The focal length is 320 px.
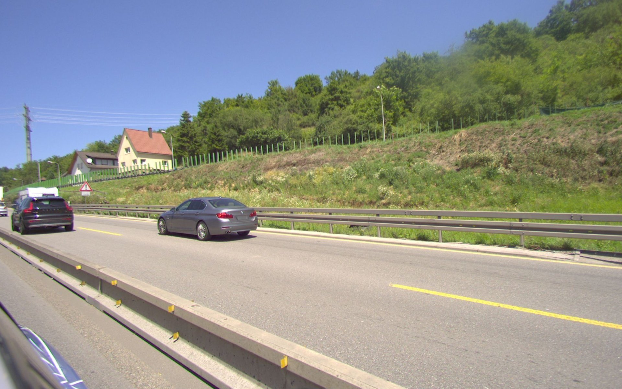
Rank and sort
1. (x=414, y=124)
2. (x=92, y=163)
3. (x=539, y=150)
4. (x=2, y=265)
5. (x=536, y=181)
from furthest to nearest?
(x=92, y=163), (x=414, y=124), (x=539, y=150), (x=536, y=181), (x=2, y=265)

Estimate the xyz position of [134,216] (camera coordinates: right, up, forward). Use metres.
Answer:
(-12.97, -1.72, 24.50)

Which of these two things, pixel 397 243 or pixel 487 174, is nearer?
pixel 397 243

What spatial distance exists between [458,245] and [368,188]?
12824 mm

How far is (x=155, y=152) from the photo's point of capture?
224ft

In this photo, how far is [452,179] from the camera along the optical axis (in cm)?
1876

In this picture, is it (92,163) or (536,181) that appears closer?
(536,181)

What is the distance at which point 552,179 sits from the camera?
16093 millimetres

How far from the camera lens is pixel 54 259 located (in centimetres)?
616

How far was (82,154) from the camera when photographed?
254 feet

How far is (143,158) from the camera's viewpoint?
65.7 metres

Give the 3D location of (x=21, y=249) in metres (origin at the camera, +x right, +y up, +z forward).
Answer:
(-7.51, -1.43, 8.53)

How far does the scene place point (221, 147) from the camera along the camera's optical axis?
64.3 m

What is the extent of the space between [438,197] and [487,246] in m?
9.98

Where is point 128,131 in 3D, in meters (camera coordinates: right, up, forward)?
(-36.92, 12.60, 67.20)

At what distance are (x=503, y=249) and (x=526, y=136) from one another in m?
15.8

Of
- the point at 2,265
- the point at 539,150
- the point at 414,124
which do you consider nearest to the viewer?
the point at 2,265

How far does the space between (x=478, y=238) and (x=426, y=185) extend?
29.6 ft

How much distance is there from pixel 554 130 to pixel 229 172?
2455 centimetres

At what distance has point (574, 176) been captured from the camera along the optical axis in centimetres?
1632

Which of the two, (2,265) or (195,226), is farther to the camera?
(195,226)

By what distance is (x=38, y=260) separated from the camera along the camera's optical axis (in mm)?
7161

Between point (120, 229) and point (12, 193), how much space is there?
72.8 metres
